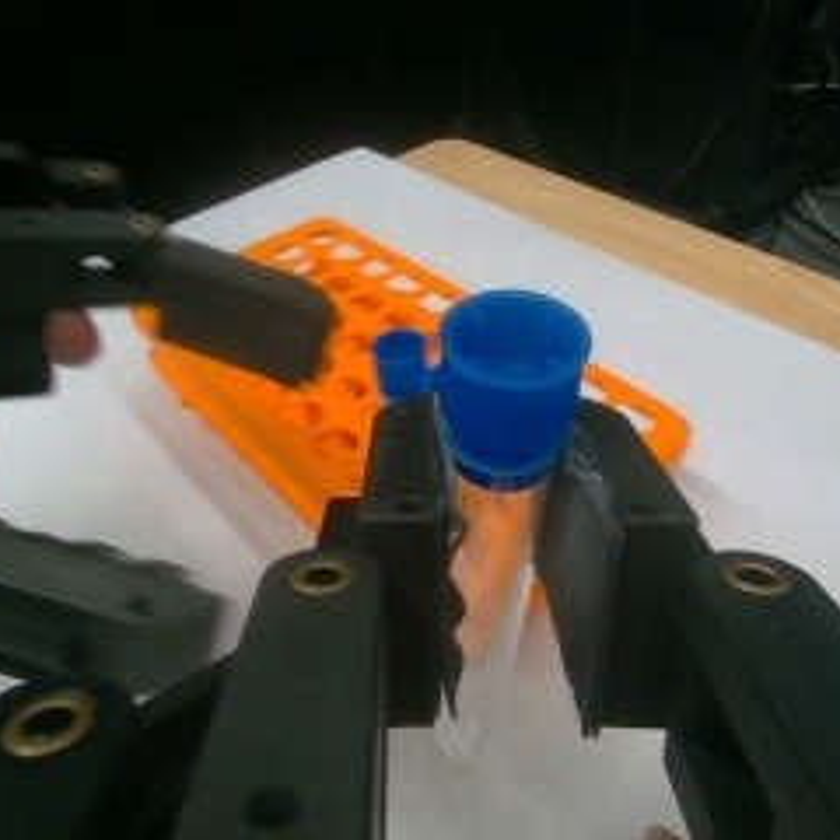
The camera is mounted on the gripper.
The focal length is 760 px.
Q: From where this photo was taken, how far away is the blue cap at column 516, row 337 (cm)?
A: 7.5cm.
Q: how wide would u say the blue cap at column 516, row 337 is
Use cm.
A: 1.4cm.
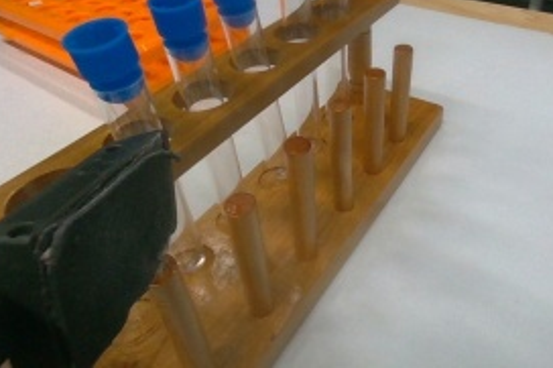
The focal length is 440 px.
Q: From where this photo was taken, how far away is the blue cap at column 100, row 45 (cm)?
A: 11.6cm.
